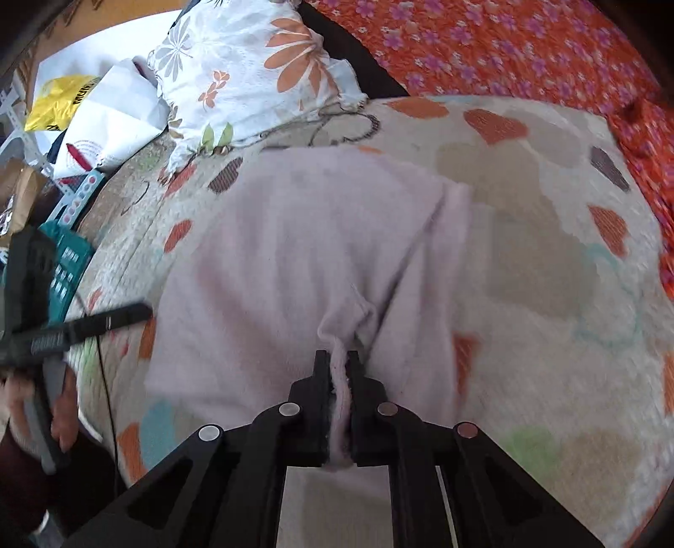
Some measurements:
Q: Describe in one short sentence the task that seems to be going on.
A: A gripper seems to be folding or picking up a piece of pale pink cloth.
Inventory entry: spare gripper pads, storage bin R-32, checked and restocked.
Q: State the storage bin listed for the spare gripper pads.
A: bin R-32
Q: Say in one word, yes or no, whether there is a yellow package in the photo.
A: Yes
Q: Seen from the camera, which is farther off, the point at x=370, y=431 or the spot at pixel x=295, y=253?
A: spot at pixel x=295, y=253
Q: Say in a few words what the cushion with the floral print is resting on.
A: a patterned bed cover
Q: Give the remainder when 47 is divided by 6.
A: 5
